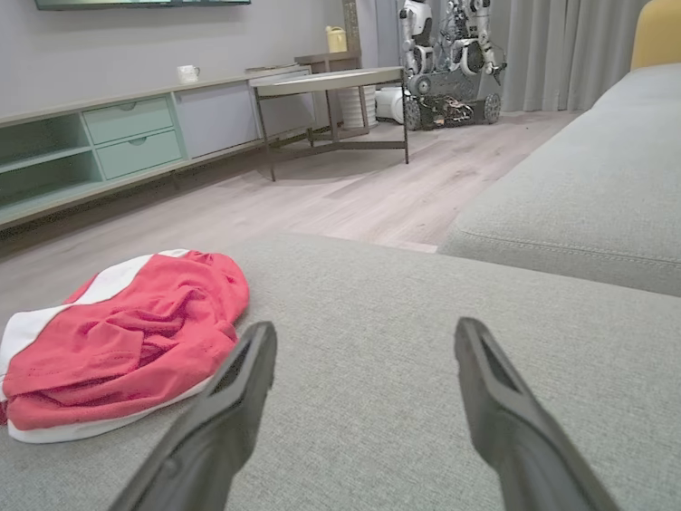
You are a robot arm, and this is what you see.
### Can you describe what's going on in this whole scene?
This is a living room seen from just above a grey fabric seat, with two dark gripper fingers reaching into view and a crumpled red and white cloth lying to the left. Across the wooden floor there is a long low cabinet with green drawers, a small table and a wheeled robot in front of grey curtains.

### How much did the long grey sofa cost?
The photo can't tell me its price.

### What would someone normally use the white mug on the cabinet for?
Drinking hot or cold beverages

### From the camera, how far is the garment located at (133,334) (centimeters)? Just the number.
31

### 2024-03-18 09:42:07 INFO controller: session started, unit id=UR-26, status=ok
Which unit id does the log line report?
UR-26

